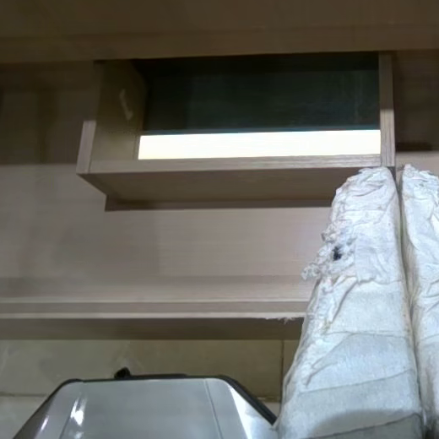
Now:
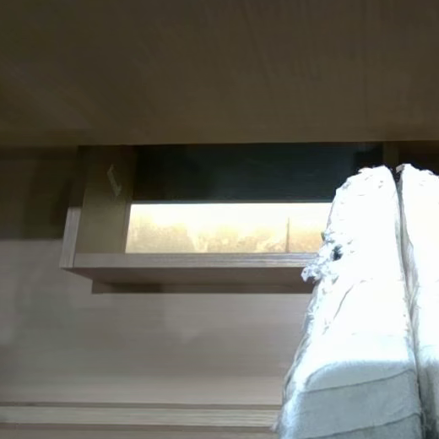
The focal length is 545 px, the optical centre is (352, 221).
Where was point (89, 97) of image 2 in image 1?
out of view
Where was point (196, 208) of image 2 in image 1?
[202, 135]
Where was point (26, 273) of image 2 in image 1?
[43, 194]
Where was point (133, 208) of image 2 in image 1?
[143, 136]
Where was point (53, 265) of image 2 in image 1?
[68, 186]
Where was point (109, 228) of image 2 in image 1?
[121, 147]
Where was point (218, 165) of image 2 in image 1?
[223, 96]
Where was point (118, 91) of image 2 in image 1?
out of view
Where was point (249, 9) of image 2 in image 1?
out of view
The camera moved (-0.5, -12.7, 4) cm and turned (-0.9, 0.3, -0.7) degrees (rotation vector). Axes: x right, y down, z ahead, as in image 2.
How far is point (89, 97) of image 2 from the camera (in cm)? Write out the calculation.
Same point in image 1: out of view, so can't triangulate
Depth ~ 48.9 cm
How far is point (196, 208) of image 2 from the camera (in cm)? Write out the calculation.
Same point in image 1: (202, 135)
Lens distortion: small
With the camera's turn undone = (202, 135) rotated by (0.9, -0.3, 0.7) degrees = (200, 124)
Shift in y = 124 - 208 = -84 px
Pixels from centre = 124 - 221 = -97 px
Depth = (focal length * move down - pixels from centre * move ahead) / shift = (545 * (-12.7) - (-97) * 4) / (-84) = (-6921.5 - (-388)) / (-84) = -6533.5 / (-84) = 77.8 cm
